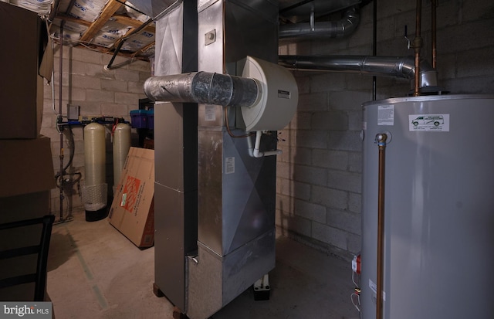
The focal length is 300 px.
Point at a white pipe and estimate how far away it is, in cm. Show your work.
Position in the image: (257, 147)
Endpoints: (247, 140), (279, 154)
Apparent size = sqrt((279 - 247)**2 + (154 - 140)**2) = 35 px
True size ~ 18.8 cm
Distance from the camera = focal length * true size / apparent size = 300 * 18.8 / 35 = 161.1 cm
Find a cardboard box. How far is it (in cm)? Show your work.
Position in the image: (136, 198)
Endpoints: (133, 242), (138, 148)
Apparent size = sqrt((138 - 133)**2 + (242 - 148)**2) = 94 px
True size ~ 86.3 cm
Distance from the camera = focal length * true size / apparent size = 300 * 86.3 / 94 = 275.4 cm
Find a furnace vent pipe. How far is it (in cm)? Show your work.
Position in the image: (363, 66)
Endpoints: (279, 59), (435, 71)
Apparent size = sqrt((435 - 279)**2 + (71 - 59)**2) = 156 px
True size ~ 94.5 cm
Distance from the camera = focal length * true size / apparent size = 300 * 94.5 / 156 = 181.7 cm
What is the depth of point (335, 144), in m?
2.261
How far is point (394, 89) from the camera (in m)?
1.979
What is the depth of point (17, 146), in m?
1.174
